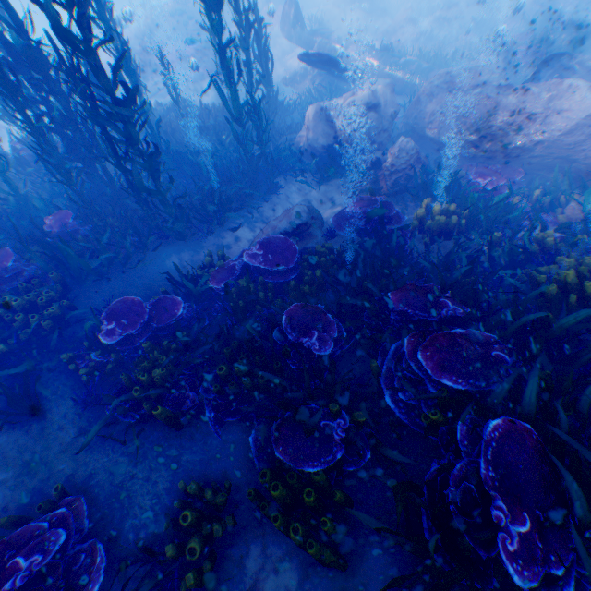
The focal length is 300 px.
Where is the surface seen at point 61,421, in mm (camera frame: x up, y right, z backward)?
(-2163, -4017, -5070)

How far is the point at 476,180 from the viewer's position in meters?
7.34

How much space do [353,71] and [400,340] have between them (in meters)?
11.7

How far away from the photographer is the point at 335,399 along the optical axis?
402cm

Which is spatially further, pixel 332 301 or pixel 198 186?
pixel 198 186

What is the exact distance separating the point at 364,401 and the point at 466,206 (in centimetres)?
533

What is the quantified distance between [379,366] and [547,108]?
317 inches

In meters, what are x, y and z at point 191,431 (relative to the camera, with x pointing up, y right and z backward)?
(-2.15, -1.64, -4.66)

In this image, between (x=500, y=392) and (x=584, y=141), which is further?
(x=584, y=141)

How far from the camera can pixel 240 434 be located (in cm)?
454

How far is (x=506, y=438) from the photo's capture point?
2527 millimetres

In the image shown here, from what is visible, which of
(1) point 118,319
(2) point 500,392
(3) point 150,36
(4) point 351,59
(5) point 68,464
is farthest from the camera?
(3) point 150,36

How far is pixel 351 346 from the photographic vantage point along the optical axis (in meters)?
5.30

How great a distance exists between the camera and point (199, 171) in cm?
1023

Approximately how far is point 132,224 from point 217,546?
7010 millimetres

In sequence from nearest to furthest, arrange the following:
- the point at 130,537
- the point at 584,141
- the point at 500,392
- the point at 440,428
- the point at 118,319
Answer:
the point at 500,392 < the point at 440,428 < the point at 130,537 < the point at 118,319 < the point at 584,141

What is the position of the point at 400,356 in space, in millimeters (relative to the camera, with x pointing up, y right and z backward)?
(-884, 1509, -4254)

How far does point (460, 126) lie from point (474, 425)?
9.23 meters

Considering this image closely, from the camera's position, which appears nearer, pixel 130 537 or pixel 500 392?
pixel 500 392

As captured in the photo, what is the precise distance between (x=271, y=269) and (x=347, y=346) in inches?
98.4

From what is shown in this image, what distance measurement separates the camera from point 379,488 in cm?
355

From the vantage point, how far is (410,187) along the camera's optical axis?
840cm

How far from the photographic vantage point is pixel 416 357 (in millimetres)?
3666
